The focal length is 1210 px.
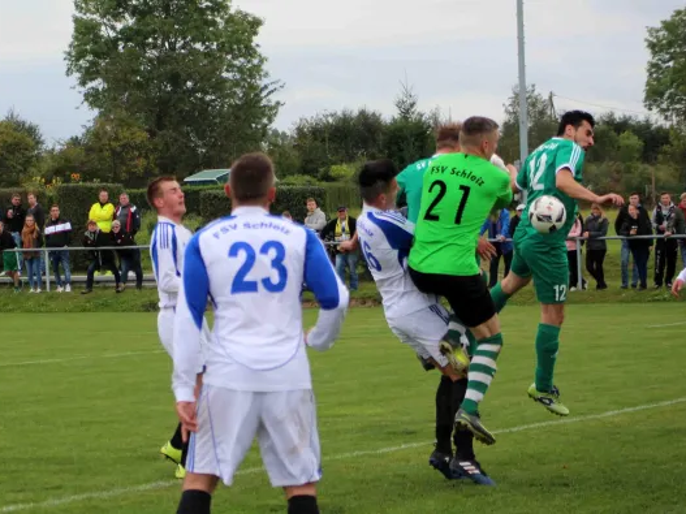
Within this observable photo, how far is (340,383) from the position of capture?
13196 mm

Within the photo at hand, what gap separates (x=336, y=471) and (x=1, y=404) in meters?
5.36

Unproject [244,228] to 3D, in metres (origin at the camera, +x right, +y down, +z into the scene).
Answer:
(-0.41, -0.12, 5.03)

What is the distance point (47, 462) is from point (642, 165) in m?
42.0

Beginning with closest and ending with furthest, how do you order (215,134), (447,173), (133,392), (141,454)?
(447,173), (141,454), (133,392), (215,134)

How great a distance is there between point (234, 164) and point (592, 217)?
815 inches

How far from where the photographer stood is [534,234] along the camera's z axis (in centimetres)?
908

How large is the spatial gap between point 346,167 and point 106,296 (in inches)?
1170

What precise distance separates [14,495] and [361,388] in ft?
18.3

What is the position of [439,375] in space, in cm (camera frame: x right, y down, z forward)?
(106, 130, 1335)

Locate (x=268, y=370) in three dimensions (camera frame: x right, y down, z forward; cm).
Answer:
(-30, 46, 497)

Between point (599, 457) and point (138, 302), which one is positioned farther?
point (138, 302)

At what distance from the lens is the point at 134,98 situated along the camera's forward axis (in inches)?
2673

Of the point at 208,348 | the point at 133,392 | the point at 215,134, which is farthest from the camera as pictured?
the point at 215,134

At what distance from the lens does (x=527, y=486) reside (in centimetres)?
736

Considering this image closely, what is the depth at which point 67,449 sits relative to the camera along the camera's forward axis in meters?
9.28

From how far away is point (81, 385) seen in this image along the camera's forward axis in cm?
1367

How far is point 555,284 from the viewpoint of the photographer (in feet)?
30.0

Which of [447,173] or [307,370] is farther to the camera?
[447,173]

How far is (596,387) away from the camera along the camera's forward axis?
12056 millimetres

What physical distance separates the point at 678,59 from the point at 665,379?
965cm

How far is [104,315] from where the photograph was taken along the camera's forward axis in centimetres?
2564

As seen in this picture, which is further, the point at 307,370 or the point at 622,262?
the point at 622,262
